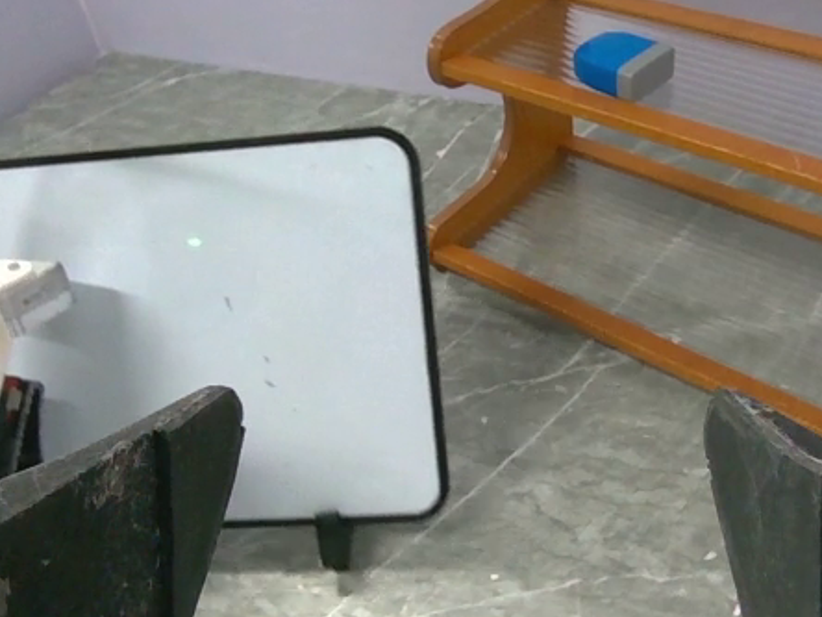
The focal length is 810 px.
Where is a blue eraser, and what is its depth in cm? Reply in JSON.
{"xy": [622, 58], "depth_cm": 47.9}
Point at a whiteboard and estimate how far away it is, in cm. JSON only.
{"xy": [241, 252], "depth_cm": 41.5}
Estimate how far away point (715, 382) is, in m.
0.500
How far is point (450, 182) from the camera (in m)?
0.706
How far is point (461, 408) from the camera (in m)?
0.525
